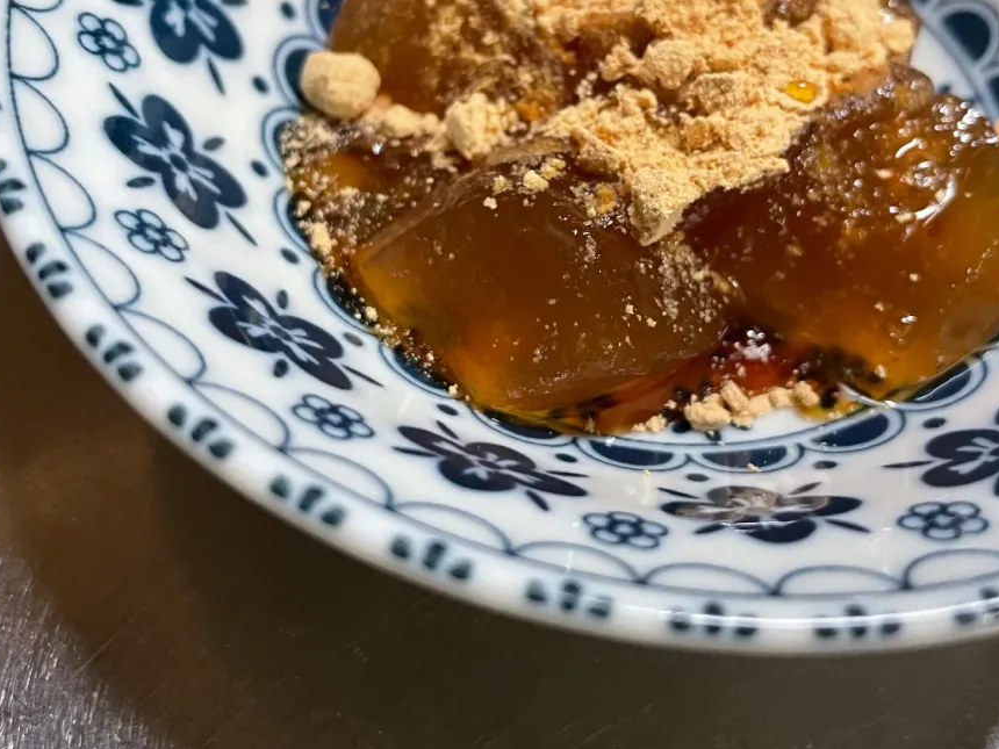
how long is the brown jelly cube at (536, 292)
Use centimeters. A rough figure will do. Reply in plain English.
close to 4 cm

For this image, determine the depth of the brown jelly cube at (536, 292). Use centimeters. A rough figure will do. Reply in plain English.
Depth: 15 cm.

